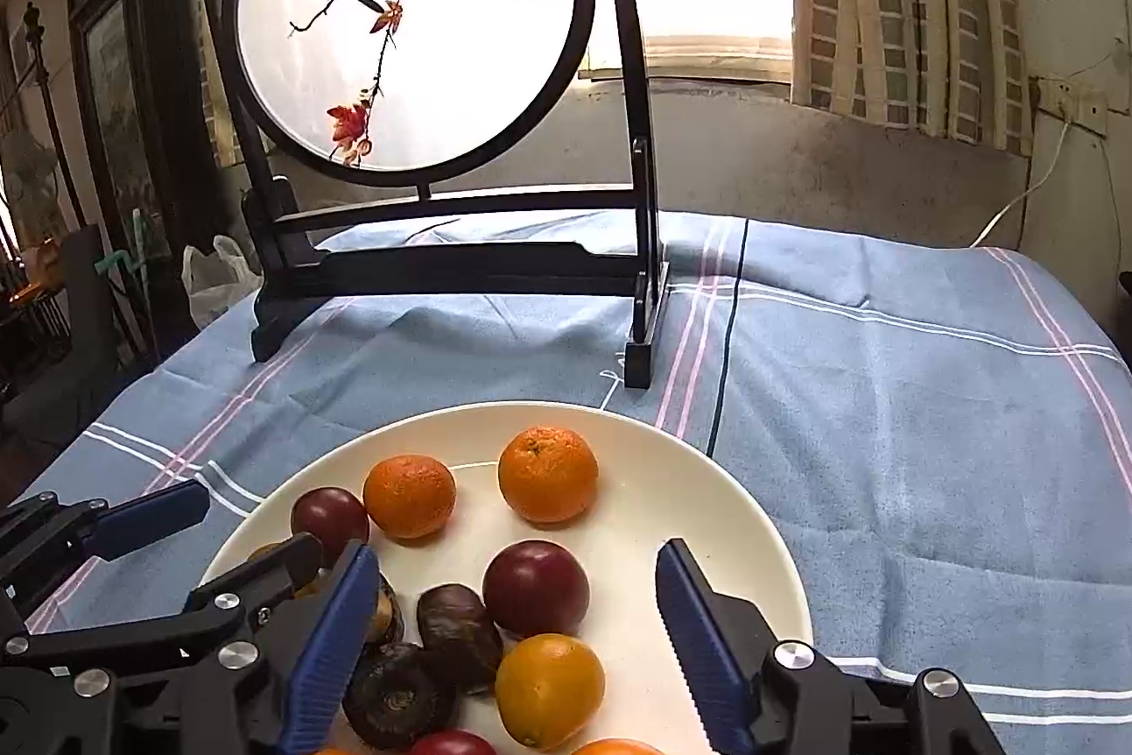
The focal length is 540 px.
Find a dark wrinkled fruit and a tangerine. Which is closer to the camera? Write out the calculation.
Dark wrinkled fruit: pixel (464, 647), depth ≈ 17.4 cm
Tangerine: pixel (547, 469), depth ≈ 23.5 cm
Compare the depths: 17.4 < 23.5
Closer: dark wrinkled fruit
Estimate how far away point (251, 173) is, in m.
0.417
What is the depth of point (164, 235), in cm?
129.5
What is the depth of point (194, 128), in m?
1.172
